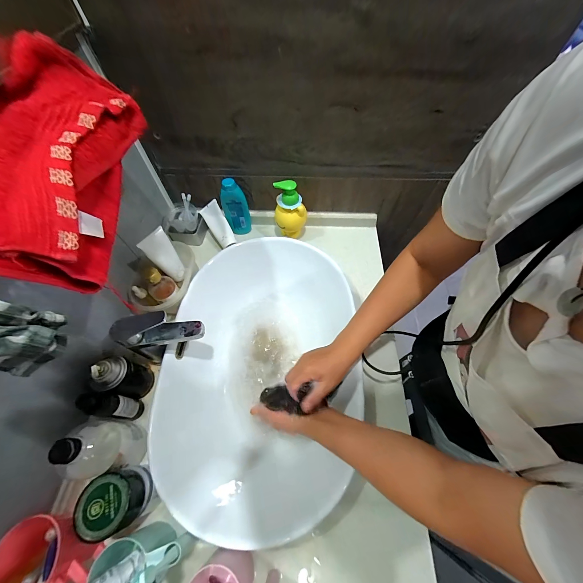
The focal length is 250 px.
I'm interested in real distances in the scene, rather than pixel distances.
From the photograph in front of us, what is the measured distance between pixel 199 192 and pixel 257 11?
1.261 feet

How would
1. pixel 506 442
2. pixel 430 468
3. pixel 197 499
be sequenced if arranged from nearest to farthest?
pixel 506 442 < pixel 430 468 < pixel 197 499

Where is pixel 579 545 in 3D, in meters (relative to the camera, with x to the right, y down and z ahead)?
(0.172, 0.152, 0.150)

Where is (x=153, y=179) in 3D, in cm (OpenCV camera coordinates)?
(-34.2, -28.0, 62.4)

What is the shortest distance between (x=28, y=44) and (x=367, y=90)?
0.487 m

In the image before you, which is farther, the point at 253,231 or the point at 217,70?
the point at 253,231

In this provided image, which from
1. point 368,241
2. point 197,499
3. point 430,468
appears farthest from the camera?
point 368,241

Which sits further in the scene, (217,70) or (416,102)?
(416,102)

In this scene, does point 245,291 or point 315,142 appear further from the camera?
point 245,291

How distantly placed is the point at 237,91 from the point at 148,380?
1.926ft

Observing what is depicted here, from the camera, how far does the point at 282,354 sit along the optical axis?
0.620 m

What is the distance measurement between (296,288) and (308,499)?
1.453 ft

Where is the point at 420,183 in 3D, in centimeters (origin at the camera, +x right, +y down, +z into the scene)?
(31.8, -26.7, 61.9)

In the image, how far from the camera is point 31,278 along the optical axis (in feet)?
0.802

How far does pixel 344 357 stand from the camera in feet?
1.356

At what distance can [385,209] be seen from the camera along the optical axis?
2.336 ft

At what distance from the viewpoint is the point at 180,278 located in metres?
0.602

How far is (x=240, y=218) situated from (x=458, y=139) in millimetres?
533

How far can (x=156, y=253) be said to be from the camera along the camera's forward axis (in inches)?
20.95

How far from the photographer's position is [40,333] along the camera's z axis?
0.226 m

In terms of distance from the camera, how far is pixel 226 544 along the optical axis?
1.168 ft

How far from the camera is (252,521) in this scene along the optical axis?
1.266 feet

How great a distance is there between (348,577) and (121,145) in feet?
2.319
